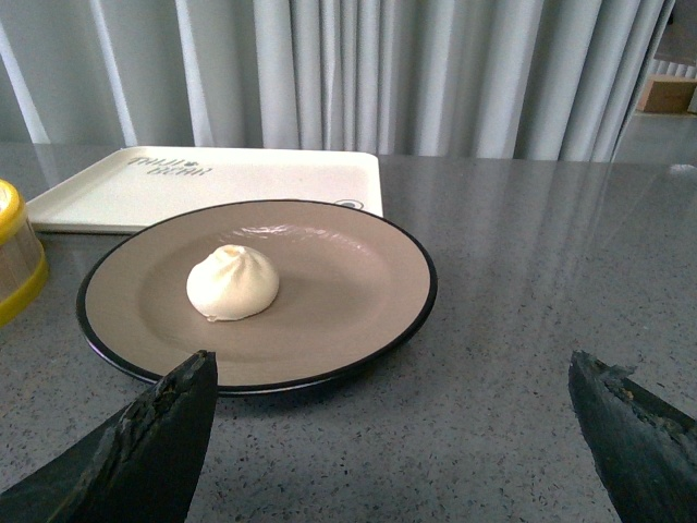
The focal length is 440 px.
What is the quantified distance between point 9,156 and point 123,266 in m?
0.557

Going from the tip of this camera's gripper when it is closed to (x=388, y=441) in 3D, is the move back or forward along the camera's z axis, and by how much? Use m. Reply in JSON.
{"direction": "forward", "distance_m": 0.130}

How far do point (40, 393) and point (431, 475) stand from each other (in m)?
0.229

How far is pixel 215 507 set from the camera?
7.80 inches

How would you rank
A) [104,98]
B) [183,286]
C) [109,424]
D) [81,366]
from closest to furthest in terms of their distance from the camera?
[109,424] → [81,366] → [183,286] → [104,98]

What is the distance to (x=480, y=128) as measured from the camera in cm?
70.7

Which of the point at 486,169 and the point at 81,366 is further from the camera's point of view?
the point at 486,169

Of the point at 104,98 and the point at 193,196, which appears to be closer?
the point at 193,196

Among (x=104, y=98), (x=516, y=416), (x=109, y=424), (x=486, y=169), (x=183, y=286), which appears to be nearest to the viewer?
(x=109, y=424)

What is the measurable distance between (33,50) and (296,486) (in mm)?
768

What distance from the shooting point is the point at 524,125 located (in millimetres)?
705

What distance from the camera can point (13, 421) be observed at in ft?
0.782

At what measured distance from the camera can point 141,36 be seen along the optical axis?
0.637 m

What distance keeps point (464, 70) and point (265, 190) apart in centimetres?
36.6

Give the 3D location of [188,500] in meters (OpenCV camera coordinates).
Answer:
(-0.033, 0.048, 0.088)

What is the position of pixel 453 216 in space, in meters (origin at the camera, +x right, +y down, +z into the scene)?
(0.120, -0.058, 0.499)

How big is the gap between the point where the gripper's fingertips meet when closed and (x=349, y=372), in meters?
0.116

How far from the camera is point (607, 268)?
0.399 m

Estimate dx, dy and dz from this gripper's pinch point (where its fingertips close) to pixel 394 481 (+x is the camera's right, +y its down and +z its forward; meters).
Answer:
(0.015, 0.082, 0.110)

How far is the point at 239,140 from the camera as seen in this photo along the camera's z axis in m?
0.725

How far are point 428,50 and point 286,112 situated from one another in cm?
23.2

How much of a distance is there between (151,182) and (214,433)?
434 millimetres

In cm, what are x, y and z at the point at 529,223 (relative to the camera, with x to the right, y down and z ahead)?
(20.3, -4.8, 48.5)

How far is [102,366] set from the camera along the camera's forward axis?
276 millimetres

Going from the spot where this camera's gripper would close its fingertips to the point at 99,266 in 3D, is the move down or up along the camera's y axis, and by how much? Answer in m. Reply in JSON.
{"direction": "up", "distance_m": 0.023}

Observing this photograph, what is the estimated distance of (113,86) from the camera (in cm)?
65.4

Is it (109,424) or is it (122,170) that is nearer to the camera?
(109,424)
